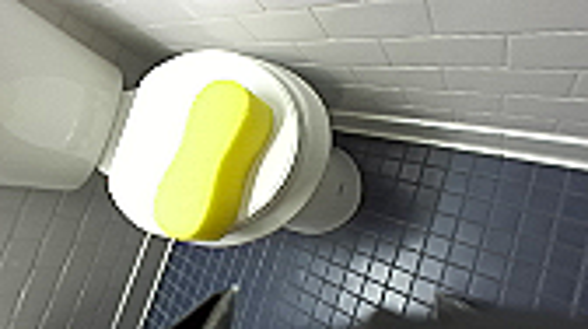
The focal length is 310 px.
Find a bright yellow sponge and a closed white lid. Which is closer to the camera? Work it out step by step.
Bright yellow sponge: at (211, 159), depth ≈ 41.2 cm
Closed white lid: at (152, 120), depth ≈ 64.1 cm
Depths: 41.2 < 64.1
Closer: bright yellow sponge
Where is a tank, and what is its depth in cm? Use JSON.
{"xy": [54, 113], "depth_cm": 66.6}
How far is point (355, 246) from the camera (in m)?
0.801
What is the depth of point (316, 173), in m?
0.450
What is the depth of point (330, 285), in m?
0.810
